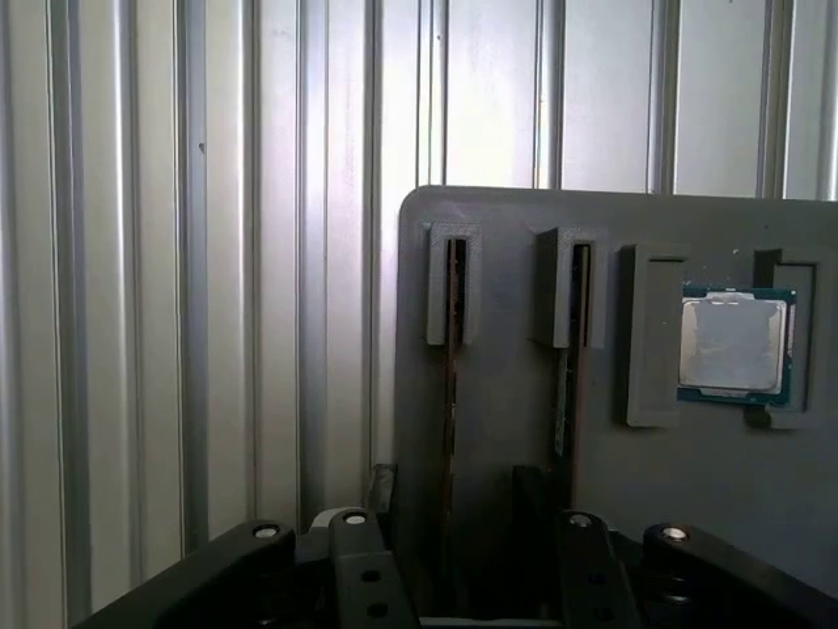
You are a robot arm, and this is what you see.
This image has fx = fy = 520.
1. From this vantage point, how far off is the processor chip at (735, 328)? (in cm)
16.3 centimetres
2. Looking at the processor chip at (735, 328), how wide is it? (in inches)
1.3 inches
